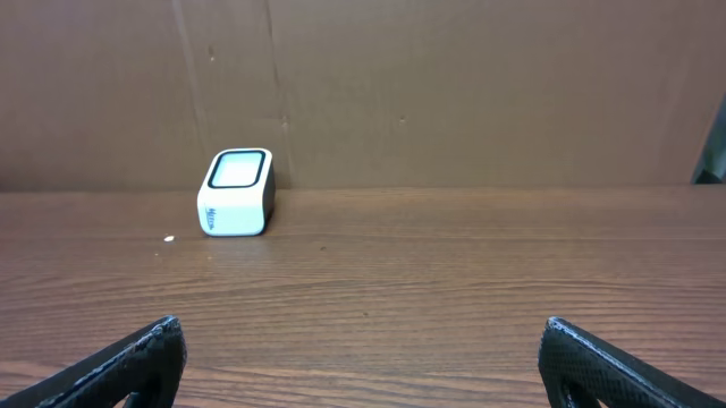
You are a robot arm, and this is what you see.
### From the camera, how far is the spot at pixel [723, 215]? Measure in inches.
Approximately 19.8 in.

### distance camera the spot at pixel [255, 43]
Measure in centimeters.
The camera is 56.1 cm from the spot at pixel [255, 43].

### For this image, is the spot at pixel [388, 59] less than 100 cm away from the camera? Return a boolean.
True

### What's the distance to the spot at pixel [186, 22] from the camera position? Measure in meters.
About 0.556 m from the camera.

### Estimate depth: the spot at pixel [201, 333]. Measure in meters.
That's 0.350 m.

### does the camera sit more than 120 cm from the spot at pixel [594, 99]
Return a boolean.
False

